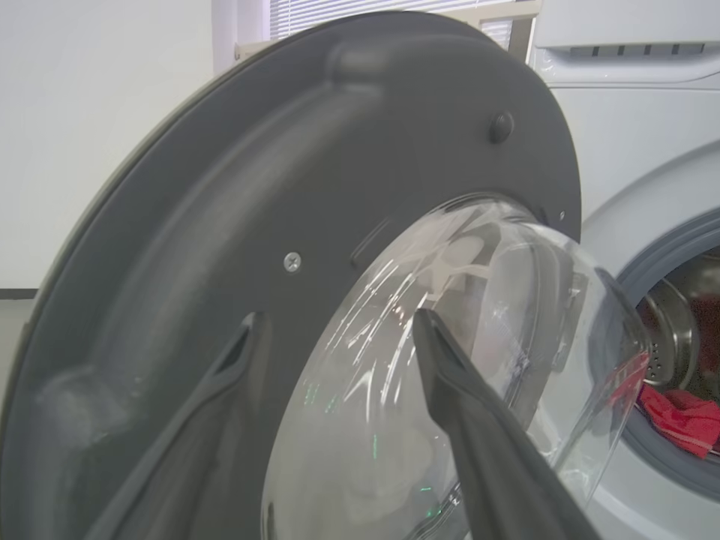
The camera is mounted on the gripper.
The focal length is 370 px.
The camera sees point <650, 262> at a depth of 37 centimetres.
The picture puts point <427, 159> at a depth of 15 centimetres.
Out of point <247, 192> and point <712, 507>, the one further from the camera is point <712, 507>.
